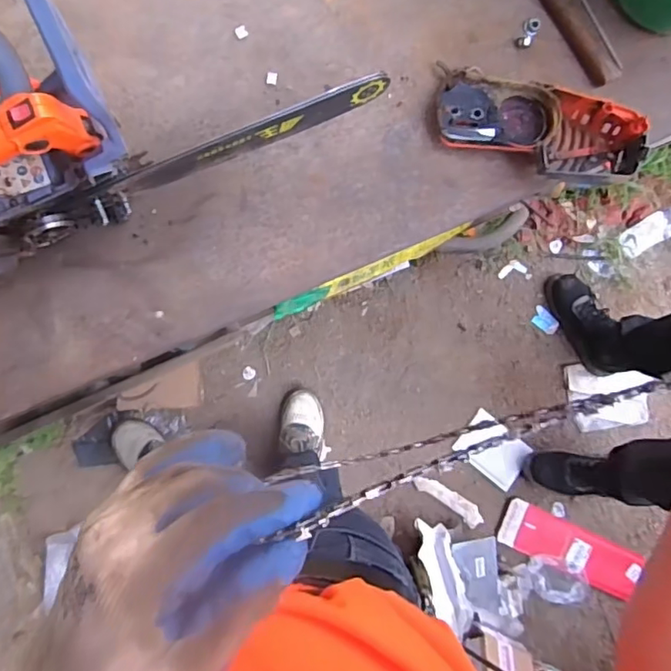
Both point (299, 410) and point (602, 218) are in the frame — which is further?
point (602, 218)

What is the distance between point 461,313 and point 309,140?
3.234ft

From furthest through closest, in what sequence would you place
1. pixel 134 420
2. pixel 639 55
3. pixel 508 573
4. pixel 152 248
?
pixel 508 573
pixel 134 420
pixel 639 55
pixel 152 248

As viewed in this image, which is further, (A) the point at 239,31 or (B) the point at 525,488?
(B) the point at 525,488

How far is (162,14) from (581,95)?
460 millimetres

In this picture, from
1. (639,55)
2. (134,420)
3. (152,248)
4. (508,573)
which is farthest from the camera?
(508,573)

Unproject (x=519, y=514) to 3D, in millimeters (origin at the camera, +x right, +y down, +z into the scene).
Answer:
(461, 448, 1508)

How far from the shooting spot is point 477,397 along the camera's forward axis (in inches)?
59.33

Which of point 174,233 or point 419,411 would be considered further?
point 419,411

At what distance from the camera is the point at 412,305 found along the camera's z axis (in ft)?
4.753

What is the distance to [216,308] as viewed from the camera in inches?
22.19

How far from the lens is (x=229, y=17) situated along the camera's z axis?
1.828 feet

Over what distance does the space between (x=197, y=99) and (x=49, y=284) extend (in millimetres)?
251

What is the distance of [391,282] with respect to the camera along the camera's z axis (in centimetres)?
144.0

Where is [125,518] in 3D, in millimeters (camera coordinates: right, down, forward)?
(-93, 79, 240)

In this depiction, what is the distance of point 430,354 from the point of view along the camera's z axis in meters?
1.472

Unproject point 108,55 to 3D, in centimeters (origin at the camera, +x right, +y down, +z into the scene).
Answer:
(-24.5, -30.1, 53.4)

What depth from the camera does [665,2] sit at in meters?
0.589

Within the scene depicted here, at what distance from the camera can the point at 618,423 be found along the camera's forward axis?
152.2 centimetres

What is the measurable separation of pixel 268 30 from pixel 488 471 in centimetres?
125.4

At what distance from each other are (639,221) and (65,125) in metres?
1.599

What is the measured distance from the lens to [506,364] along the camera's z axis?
1.522 metres

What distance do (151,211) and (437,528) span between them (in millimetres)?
1108
